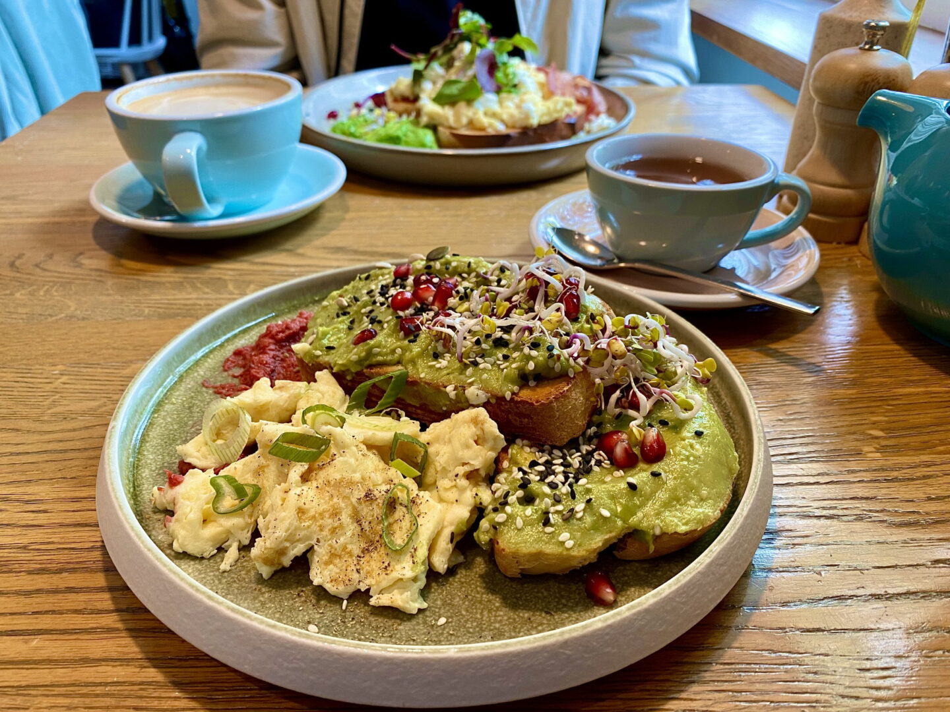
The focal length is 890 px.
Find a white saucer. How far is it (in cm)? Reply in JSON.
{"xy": [673, 291], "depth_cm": 48.4}
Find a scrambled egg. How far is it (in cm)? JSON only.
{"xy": [337, 496], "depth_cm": 31.9}
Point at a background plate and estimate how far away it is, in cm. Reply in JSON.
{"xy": [440, 159], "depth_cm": 61.3}
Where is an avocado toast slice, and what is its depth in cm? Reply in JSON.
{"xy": [464, 342], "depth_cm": 36.7}
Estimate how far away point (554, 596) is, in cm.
31.0
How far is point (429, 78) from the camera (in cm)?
72.2
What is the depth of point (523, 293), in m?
0.378
